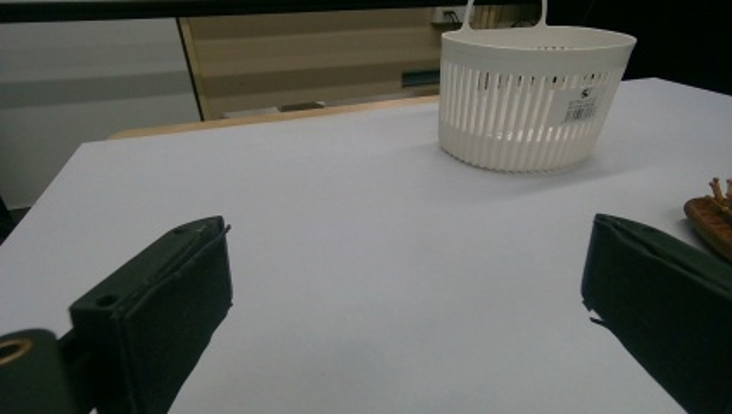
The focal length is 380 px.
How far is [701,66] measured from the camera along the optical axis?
118.6 centimetres

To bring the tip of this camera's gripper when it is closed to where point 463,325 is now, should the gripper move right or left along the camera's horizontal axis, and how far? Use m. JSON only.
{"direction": "right", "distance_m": 0.039}

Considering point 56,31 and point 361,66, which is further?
point 361,66

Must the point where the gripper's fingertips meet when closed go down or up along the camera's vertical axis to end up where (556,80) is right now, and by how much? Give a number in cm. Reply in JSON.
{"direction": "up", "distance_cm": 10.1}

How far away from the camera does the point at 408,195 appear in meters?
0.29

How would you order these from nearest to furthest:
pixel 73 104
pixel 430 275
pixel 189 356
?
pixel 189 356, pixel 430 275, pixel 73 104

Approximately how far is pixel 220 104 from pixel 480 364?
1433 millimetres

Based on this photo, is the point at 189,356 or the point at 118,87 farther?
the point at 118,87

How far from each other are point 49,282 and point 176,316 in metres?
0.21

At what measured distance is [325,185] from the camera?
31.0 cm

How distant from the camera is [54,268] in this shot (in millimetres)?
223

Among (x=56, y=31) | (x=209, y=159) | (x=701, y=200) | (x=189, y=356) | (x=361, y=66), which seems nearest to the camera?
(x=189, y=356)

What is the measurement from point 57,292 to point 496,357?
23.5cm

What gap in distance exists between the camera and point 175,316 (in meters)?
0.07

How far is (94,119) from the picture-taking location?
1.25 m

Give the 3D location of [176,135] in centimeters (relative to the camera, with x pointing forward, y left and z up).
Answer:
(40.3, 20.5, 7.8)

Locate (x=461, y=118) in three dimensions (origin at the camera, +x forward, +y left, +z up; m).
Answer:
(0.320, -0.081, 0.076)

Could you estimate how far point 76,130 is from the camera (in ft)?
4.09

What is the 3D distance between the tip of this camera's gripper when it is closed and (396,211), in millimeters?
162

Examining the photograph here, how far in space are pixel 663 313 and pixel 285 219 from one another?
0.23 m

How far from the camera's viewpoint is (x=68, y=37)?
111.0cm

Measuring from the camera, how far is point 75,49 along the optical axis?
1132mm

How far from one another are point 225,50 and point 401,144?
3.783 ft

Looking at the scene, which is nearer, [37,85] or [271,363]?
[271,363]

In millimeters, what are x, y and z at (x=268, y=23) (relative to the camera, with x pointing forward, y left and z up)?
(1287, 339, 635)

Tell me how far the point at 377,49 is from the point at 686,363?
154.4 cm

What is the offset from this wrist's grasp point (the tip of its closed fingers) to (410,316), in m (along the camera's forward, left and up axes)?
(0.077, -0.013, -0.048)
